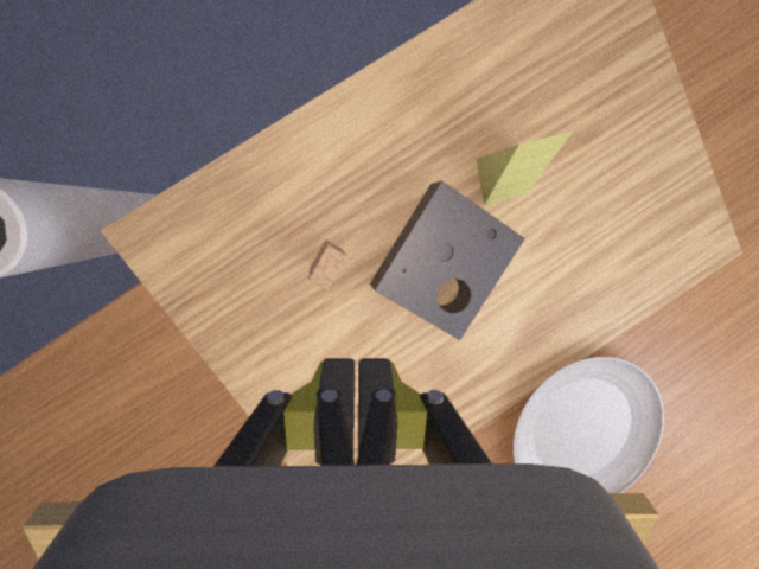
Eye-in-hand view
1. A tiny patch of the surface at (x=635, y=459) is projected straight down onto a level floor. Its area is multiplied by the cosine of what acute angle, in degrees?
23
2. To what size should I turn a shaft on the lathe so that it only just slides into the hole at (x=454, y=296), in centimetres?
4
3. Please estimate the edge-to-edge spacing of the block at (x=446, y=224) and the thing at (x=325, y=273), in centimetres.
4
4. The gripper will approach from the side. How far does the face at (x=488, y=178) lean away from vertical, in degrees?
0
